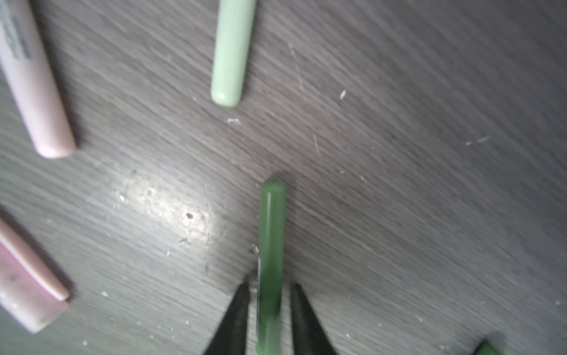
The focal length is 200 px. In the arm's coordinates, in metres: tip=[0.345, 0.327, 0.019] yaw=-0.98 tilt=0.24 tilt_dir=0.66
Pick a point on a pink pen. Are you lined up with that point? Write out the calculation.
Pink pen: at (38, 85)
Going straight down, the gripper lands at: (268, 292)
Offset right in the image ≈ -0.077 m
Offset up in the image ≈ 0.084 m
Image right, in the arm's axes = (cos(yaw), sin(yaw)) = (cos(-0.98), sin(-0.98)) = (0.557, -0.830)
Image up, in the arm's axes = (-sin(yaw), cos(yaw)) = (0.830, 0.557)
Move = offset right × image right + offset up × image up = -0.077 × (0.557, -0.830) + 0.084 × (0.830, 0.557) = (0.027, 0.111) m
Target = tip + move = (0.345, 0.327) + (0.027, 0.111) = (0.372, 0.438) m
Distance to move = √(0.027² + 0.111²) = 0.114 m
Lined up (within 0.02 m)? 0.114 ≥ 0.02, so no
